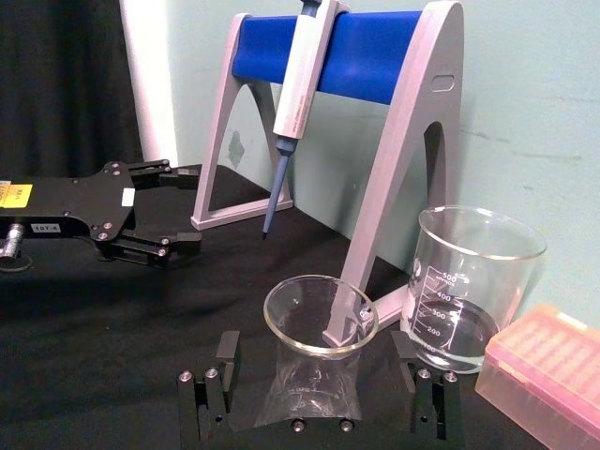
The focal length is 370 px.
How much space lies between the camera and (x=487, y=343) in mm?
292

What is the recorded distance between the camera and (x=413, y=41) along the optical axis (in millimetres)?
256

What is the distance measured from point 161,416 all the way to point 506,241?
0.301 m

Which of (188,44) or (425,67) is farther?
(188,44)

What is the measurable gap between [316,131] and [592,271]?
35.9cm

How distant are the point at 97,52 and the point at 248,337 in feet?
2.617

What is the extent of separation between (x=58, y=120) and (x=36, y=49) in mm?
139

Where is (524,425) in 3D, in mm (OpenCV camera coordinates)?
(164, 144, 264)

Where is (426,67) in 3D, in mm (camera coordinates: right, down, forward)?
(88, -108, 251)

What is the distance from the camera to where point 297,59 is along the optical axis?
322mm

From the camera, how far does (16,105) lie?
743 mm

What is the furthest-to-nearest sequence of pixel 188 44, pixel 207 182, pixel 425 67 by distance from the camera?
pixel 188 44
pixel 207 182
pixel 425 67

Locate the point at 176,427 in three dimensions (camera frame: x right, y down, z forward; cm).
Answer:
(-8.4, 14.0, 25.3)

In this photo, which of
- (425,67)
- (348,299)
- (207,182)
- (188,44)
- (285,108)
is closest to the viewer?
(348,299)

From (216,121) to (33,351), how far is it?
0.317m

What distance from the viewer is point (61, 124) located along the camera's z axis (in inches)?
31.33

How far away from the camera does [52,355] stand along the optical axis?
304mm

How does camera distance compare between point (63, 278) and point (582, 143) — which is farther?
point (63, 278)

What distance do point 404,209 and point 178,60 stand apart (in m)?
0.698

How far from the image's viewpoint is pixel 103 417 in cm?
25.7

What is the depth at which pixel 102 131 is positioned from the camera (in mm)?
884

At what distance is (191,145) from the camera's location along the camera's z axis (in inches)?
36.15

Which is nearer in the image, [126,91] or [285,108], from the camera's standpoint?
[285,108]
